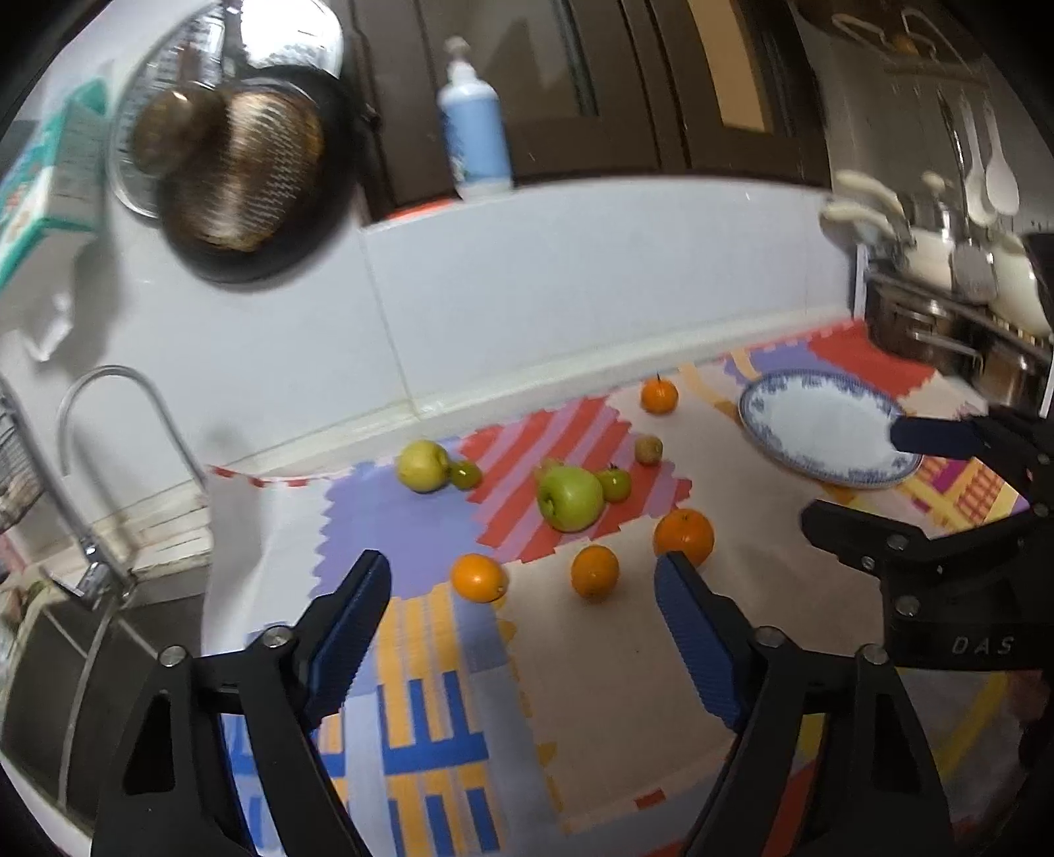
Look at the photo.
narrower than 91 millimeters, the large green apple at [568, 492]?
yes
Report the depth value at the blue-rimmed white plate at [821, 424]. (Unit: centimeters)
34.1 centimeters
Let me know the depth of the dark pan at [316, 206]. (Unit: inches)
10.7 inches
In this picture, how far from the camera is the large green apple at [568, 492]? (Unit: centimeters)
28.2 centimeters
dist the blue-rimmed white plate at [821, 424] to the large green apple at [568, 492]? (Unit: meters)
0.293 meters
